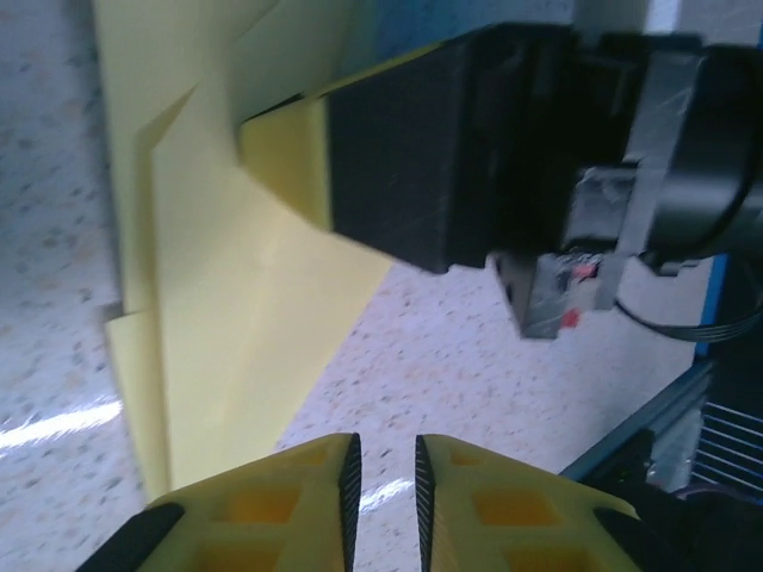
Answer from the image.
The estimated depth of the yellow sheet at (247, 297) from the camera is 6 inches.
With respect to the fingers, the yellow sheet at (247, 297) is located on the left.
